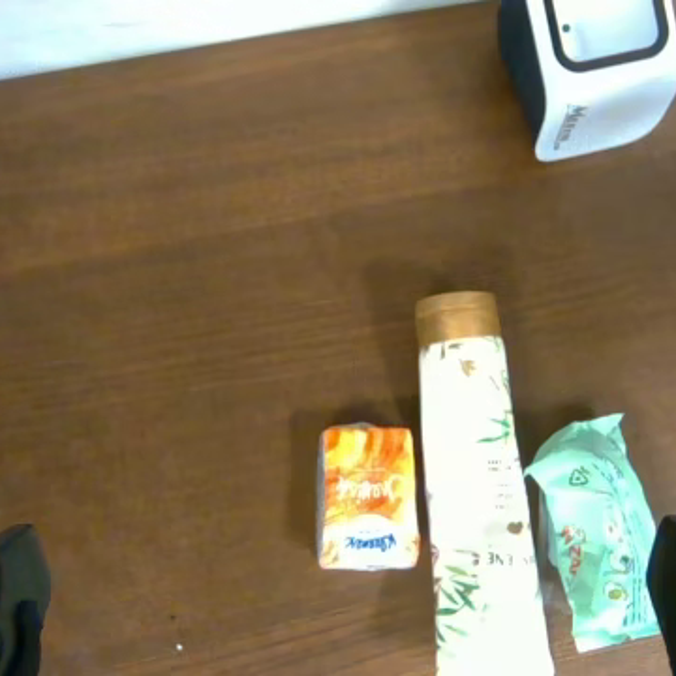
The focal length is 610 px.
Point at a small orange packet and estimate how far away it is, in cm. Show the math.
Position in the image: (370, 537)
Edge pixels: (368, 425), (368, 569)
Size in the image = 569 - 425 = 144 px
True size ≈ 7.8 cm
Distance = focal length × true size / size in the image = 610 × 7.8 / 144 = 33.0 cm
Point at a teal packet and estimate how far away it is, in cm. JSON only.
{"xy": [596, 532], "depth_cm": 31.3}
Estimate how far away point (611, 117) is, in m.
0.39
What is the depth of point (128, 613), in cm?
34.4
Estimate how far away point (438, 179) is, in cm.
41.7
